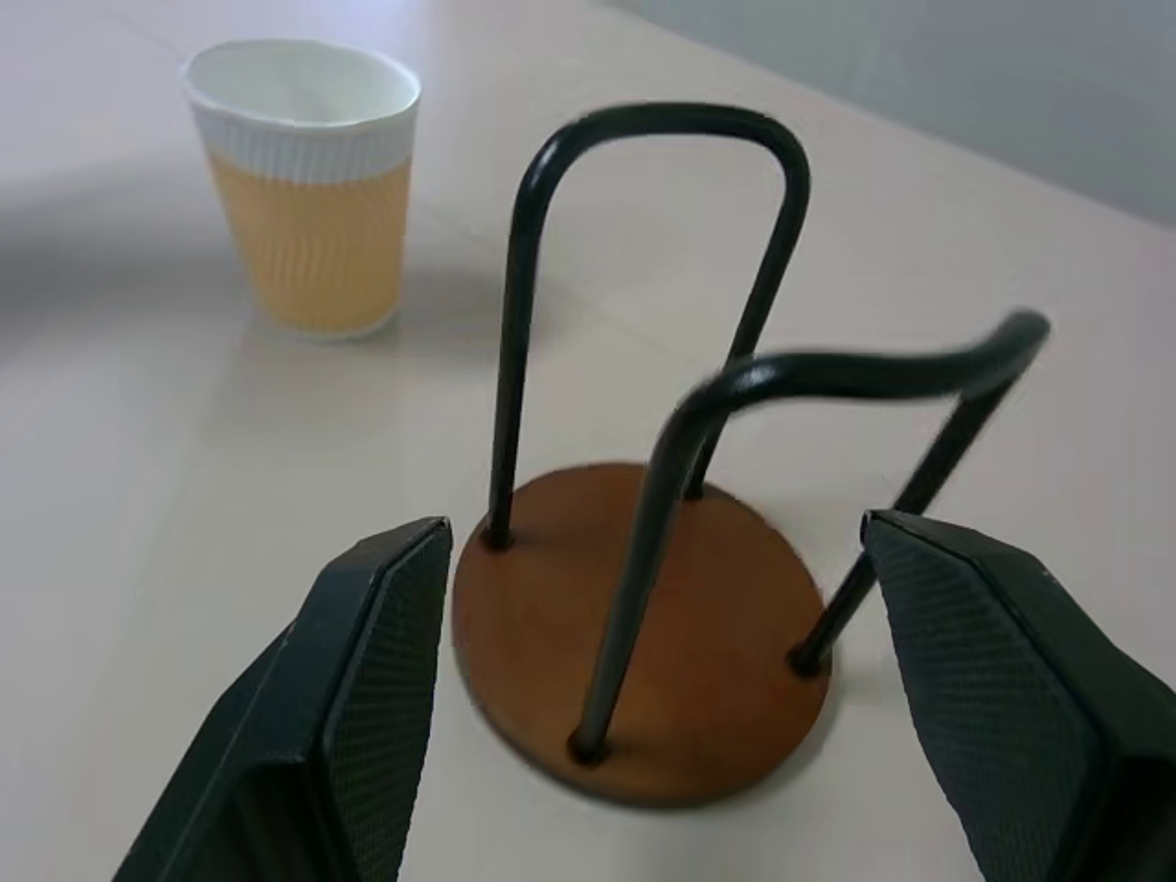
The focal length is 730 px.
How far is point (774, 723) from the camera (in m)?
0.185
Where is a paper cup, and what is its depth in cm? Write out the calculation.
Position in the image: (340, 206)
Edge pixels: (276, 319), (305, 41)
Span in the image = sqrt((305 - 276)**2 + (319 - 41)**2) = 280 px
Physical span ~ 10.1 cm
Distance from the camera = focal length * physical span / span in the image = 730 * 10.1 / 280 = 26.3 cm
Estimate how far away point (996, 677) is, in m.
0.072
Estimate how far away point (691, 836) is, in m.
0.162
